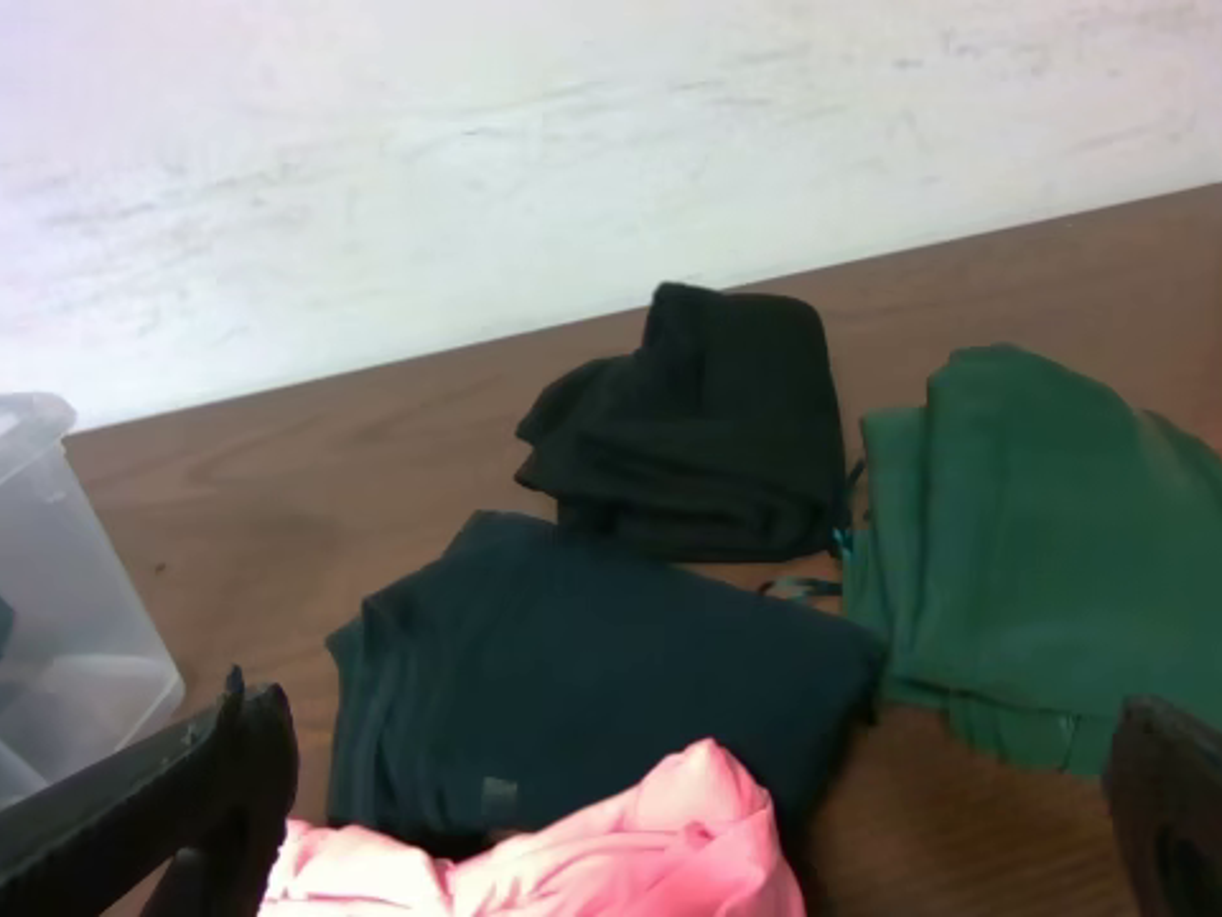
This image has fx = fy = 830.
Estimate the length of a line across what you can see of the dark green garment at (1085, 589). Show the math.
Physical size ≈ 13.7 cm
Edge pixels: (1082, 773), (1090, 380)
Apparent size = √((1090 - 1082)² + (773 - 380)²) = 393 px
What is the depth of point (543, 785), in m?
0.264
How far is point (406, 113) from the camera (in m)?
0.536
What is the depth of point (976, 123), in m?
0.600
